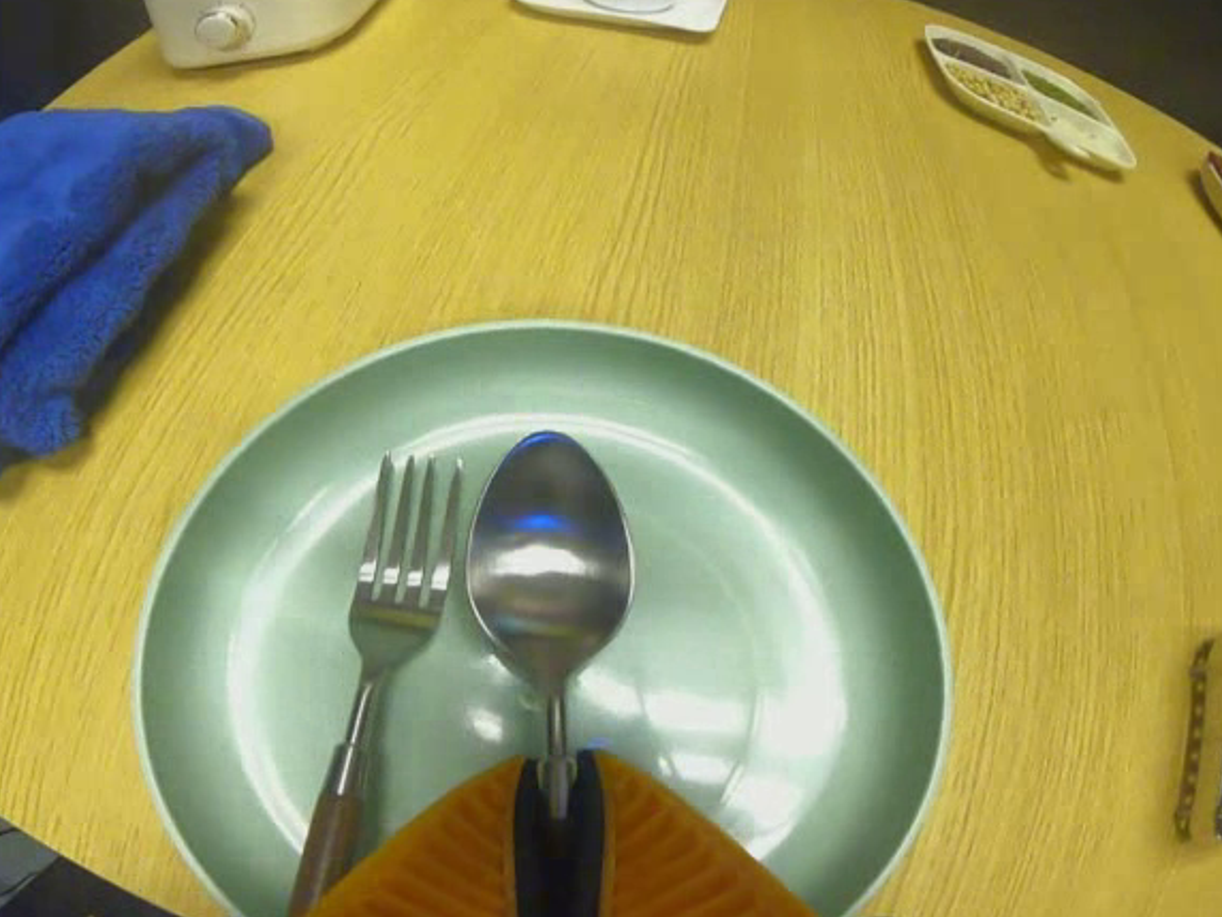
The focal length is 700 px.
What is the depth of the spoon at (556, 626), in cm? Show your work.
Actual size: about 3.0 cm
Edge pixels: (481, 626), (616, 626)
Size in pixels = 616 - 481 = 135 px
Depth = focal length * actual size / size in pixels = 700 * 3.0 / 135 = 15.6 cm
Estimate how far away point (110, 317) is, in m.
0.180
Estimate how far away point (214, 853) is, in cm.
12.3
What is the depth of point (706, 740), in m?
0.161
